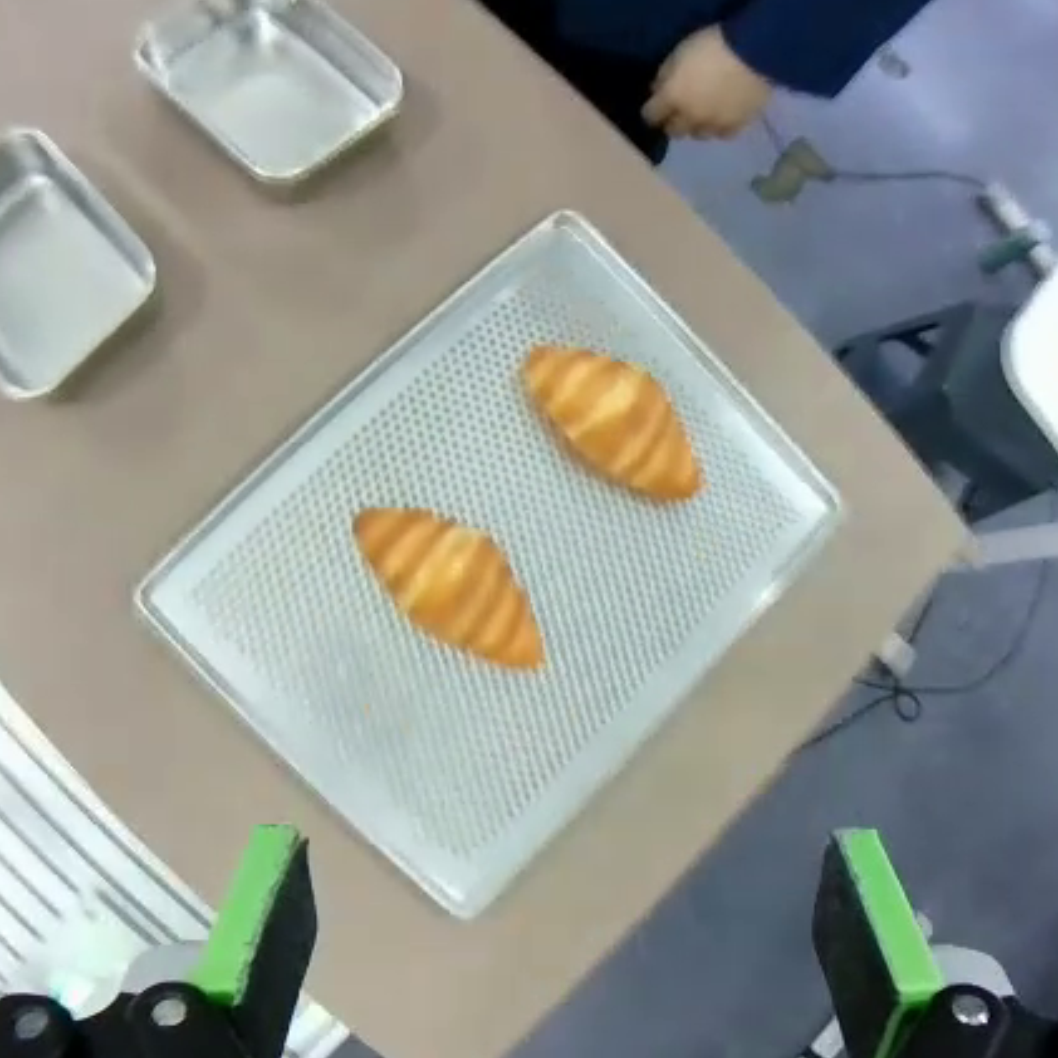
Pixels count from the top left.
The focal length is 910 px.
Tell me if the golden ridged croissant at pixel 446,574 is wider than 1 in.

Yes

